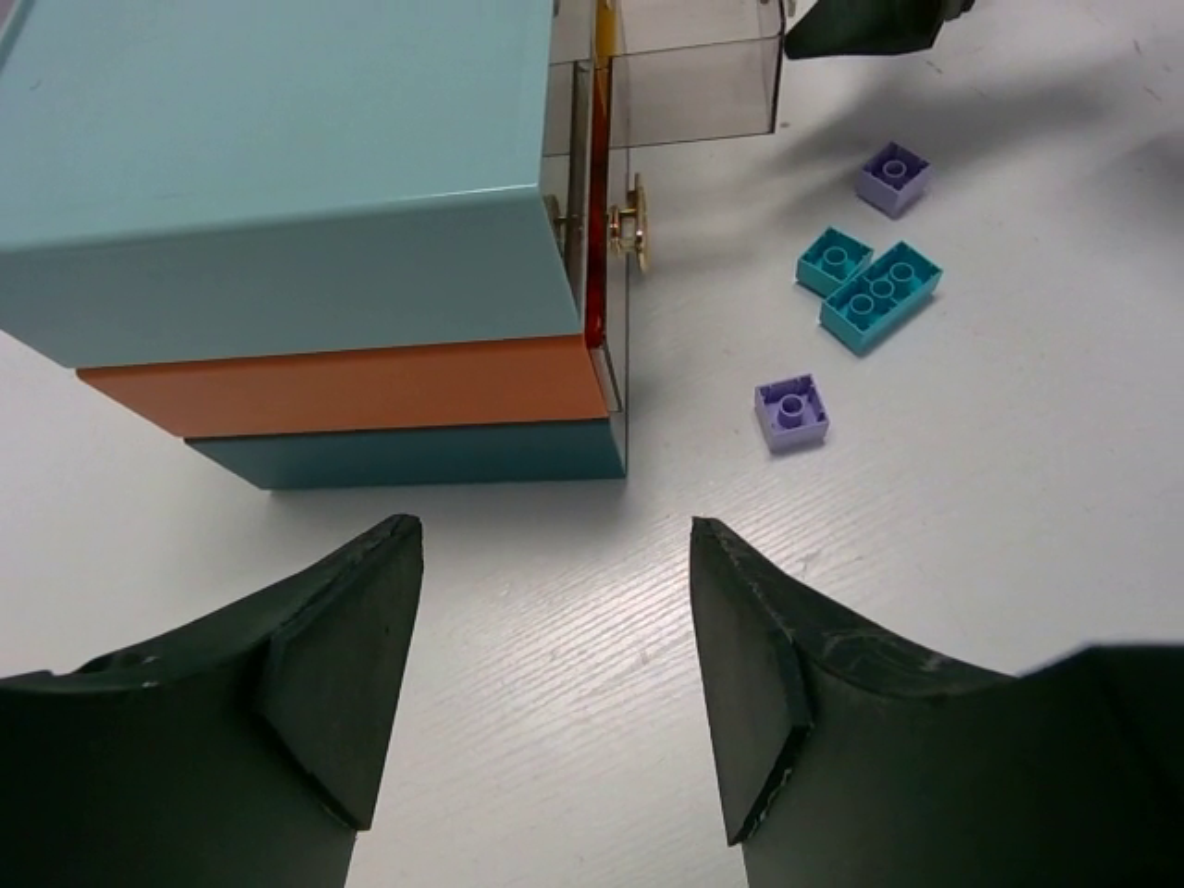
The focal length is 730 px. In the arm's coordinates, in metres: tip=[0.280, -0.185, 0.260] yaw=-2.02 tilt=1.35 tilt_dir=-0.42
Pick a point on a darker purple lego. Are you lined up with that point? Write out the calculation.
Darker purple lego: at (894, 180)
Spot straight below the gripper: (640, 700)
Error right in the picture ≈ 0.171 m
Error up in the picture ≈ 0.301 m
Picture right, in the arm's axes = (cos(yaw), sin(yaw)) = (cos(-2.02), sin(-2.02)) = (-0.434, -0.901)
Picture up, in the arm's axes = (-sin(yaw), cos(yaw)) = (0.901, -0.434)
Move = error right × picture right + error up × picture up = 0.171 × (-0.434, -0.901) + 0.301 × (0.901, -0.434) = (0.197, -0.285) m
Goal = tip + move = (0.280, -0.185) + (0.197, -0.285) = (0.477, -0.470) m
Length of the move = √(0.197² + (-0.285)²) = 0.346 m
Lined up (within 0.02 m)? 0.346 ≥ 0.02, so no
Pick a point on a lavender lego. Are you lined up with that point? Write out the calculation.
Lavender lego: at (790, 411)
Spot straight below the gripper: (640, 700)
Error right in the picture ≈ 0.092 m
Error up in the picture ≈ 0.153 m
Picture right, in the arm's axes = (cos(yaw), sin(yaw)) = (cos(-2.02), sin(-2.02)) = (-0.434, -0.901)
Picture up, in the arm's axes = (-sin(yaw), cos(yaw)) = (0.901, -0.434)
Move = error right × picture right + error up × picture up = 0.092 × (-0.434, -0.901) + 0.153 × (0.901, -0.434) = (0.098, -0.149) m
Goal = tip + move = (0.280, -0.185) + (0.098, -0.149) = (0.378, -0.334) m
Length of the move = √(0.098² + (-0.149)²) = 0.178 m
Lined up (within 0.02 m)? 0.178 ≥ 0.02, so no
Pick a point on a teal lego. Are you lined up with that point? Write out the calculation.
Teal lego: at (877, 300)
Spot straight below the gripper: (640, 700)
Error right in the picture ≈ 0.146 m
Error up in the picture ≈ 0.213 m
Picture right, in the arm's axes = (cos(yaw), sin(yaw)) = (cos(-2.02), sin(-2.02)) = (-0.434, -0.901)
Picture up, in the arm's axes = (-sin(yaw), cos(yaw)) = (0.901, -0.434)
Move = error right × picture right + error up × picture up = 0.146 × (-0.434, -0.901) + 0.213 × (0.901, -0.434) = (0.129, -0.224) m
Goal = tip + move = (0.280, -0.185) + (0.129, -0.224) = (0.409, -0.409) m
Length of the move = √(0.129² + (-0.224)²) = 0.258 m
Lined up (within 0.02 m)? 0.258 ≥ 0.02, so no
